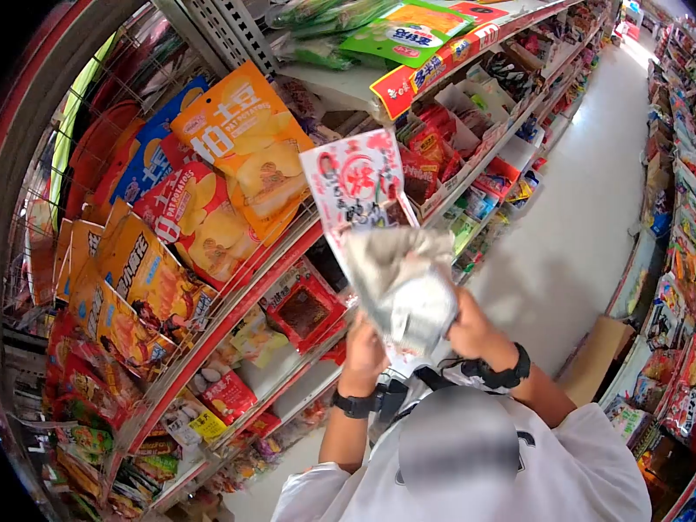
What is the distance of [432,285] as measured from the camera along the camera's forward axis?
25.7cm

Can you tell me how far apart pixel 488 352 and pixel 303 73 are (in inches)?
19.15

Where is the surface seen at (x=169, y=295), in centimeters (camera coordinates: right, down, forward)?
(-26.3, 4.8, 32.9)

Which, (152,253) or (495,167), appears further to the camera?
(495,167)

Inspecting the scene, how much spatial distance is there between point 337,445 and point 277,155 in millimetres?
413

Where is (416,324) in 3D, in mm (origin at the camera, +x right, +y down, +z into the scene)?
(65, 60, 243)

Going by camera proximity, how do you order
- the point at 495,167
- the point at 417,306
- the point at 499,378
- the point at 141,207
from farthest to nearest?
1. the point at 495,167
2. the point at 141,207
3. the point at 499,378
4. the point at 417,306

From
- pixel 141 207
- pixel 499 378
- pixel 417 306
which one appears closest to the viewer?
pixel 417 306

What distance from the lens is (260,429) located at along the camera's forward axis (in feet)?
2.902

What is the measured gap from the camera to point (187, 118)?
0.283 metres

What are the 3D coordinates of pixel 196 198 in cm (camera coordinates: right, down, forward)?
(-20.5, -8.4, 31.2)

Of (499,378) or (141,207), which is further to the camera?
(141,207)

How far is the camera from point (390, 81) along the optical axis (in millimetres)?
254

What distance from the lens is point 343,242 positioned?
28.0 cm

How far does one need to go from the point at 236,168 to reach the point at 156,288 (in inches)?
8.16

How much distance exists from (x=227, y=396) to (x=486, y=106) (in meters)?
1.122

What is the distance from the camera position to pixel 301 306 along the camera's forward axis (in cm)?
64.8

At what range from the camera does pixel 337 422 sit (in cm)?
32.6

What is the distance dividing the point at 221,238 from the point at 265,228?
6.1cm

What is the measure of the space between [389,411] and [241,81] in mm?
606

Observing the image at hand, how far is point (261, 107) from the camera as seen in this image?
0.322 meters

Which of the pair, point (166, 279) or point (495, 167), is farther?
point (495, 167)

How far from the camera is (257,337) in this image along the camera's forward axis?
0.626 meters
